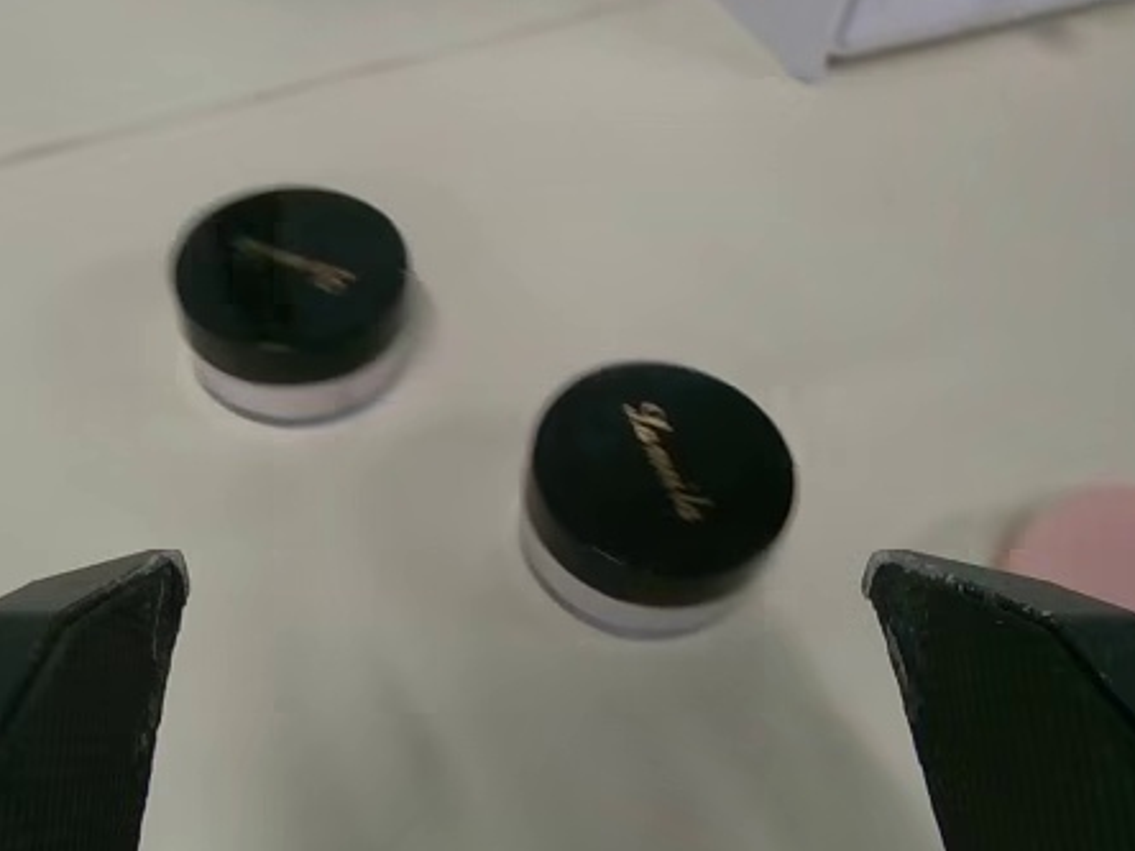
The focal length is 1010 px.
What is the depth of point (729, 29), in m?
0.331
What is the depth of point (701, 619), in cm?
20.2
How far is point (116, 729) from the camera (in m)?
0.082
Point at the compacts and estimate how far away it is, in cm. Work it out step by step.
Pixel: (653, 486)
Edge pixels: (531, 478), (794, 494)
Span in pixels = √((794 − 531)² + (494 − 478)²) = 263 px
True span ≈ 5.1 cm
Depth = focal length × true span / span in pixels = 1010 × 5.1 / 263 = 19.6 cm
